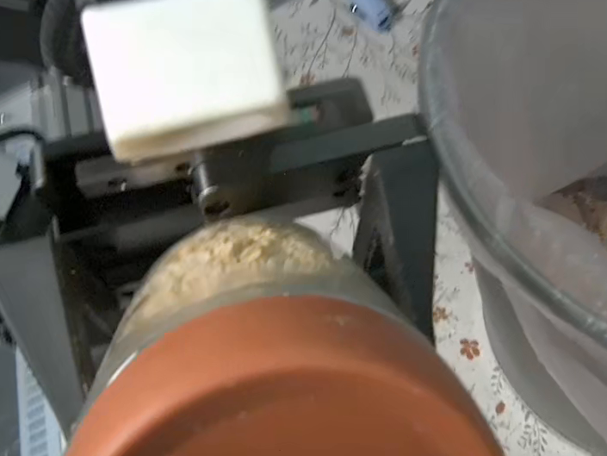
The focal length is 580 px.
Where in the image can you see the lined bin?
(434, 101)

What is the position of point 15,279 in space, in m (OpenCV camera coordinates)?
(-0.074, 0.012, 0.154)

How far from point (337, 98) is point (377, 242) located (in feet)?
0.140

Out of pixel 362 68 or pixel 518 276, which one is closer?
pixel 518 276

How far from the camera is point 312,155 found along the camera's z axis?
16.8 centimetres

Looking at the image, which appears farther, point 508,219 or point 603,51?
point 603,51

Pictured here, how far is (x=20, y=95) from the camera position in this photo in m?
0.784

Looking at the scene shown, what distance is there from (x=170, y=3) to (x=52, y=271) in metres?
0.088

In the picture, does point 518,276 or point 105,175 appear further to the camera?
point 518,276

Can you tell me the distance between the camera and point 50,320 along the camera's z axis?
154 millimetres

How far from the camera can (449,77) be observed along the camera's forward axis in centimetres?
24.7

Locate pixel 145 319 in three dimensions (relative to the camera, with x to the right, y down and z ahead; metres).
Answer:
(-0.031, 0.017, 0.118)

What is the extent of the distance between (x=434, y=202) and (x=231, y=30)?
0.094m

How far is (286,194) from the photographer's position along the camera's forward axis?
0.175 metres

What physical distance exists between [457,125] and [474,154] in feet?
0.055

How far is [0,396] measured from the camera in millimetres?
579

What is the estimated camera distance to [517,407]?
1.449ft

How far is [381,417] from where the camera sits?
0.293ft
